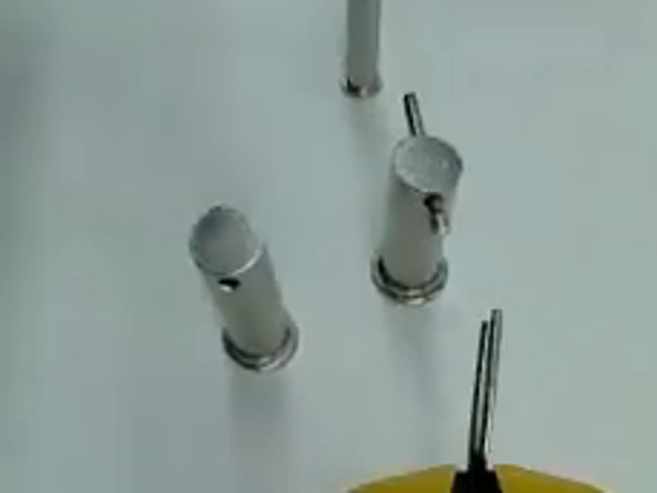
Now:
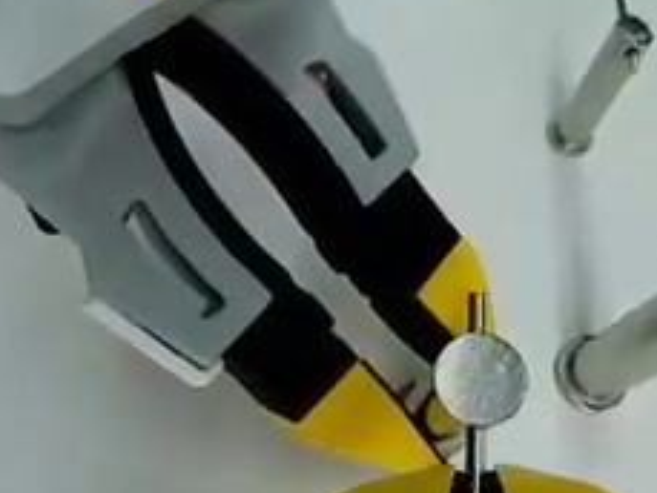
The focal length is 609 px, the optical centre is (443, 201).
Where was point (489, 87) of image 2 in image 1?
[288, 64]
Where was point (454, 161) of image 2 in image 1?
[262, 128]
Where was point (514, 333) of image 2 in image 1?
[331, 253]
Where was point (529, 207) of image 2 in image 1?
[332, 149]
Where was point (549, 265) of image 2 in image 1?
[356, 191]
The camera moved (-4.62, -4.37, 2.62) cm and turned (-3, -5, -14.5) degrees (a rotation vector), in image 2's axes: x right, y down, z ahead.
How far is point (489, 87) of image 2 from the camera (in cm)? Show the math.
Match in image 1: (288, 64)
Lens distortion: too large to triangulate
Depth: about 24.1 cm
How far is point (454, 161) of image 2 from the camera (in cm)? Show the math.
Match in image 1: (262, 128)
Lens distortion: too large to triangulate
Depth: about 22.1 cm
